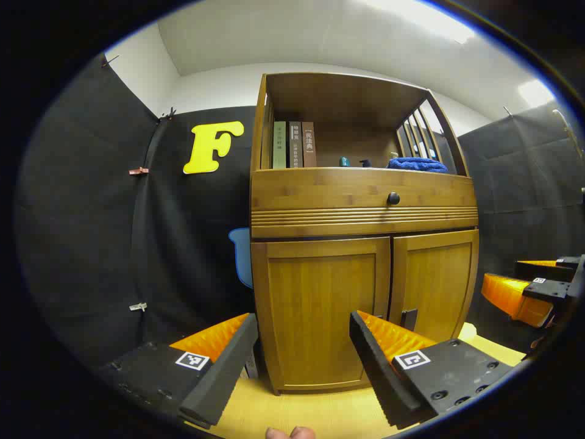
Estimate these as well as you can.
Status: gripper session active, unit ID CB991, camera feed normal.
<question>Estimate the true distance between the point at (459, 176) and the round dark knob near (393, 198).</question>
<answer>Around 24.7 cm.</answer>
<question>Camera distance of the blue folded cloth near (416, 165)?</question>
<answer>Around 44.2 cm.</answer>
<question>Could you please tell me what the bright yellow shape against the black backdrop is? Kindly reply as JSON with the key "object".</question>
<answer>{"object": "letter F"}</answer>
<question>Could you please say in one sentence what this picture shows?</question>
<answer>It shows a wide-angle view of a wooden cabinet holding books and a blue cloth, with black and orange gripper fingers in the foreground.</answer>
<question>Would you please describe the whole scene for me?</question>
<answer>A wooden cabinet with an open upper shelf, a drawer and two lower doors stands on a light-coloured floor, with black sheeting hung around it. Books and a blue cloth sit on the shelf, and a yellow letter F hangs to the left. Black and orange gripper jaws reach in from the bottom of the wide-angle view.</answer>
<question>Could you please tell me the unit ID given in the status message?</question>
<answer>The unit ID is CB991.</answer>
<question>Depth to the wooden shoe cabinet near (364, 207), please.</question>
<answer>Around 36.4 cm.</answer>
